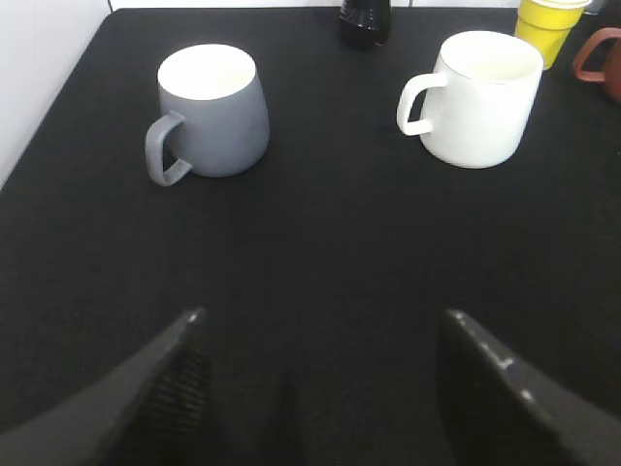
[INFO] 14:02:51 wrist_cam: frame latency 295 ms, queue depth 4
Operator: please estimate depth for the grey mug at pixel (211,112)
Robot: Approx. 36.3 cm
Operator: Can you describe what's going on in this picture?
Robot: A few mugs stand on a black surface, including a grey one with a white interior on the left and a white one on the right. Along the top edge, a black object, something yellow and part of a reddish-brown item are cut off by the frame. Two blurry dark shapes, probably the gripper's fingers, reach in from the bottom.
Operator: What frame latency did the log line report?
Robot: The log line reported a frame latency of 295 ms.
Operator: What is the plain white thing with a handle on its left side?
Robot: It's a white mug.
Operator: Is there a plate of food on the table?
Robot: No, there isn't.
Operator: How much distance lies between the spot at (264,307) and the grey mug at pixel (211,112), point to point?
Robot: Approx. 15.2 cm
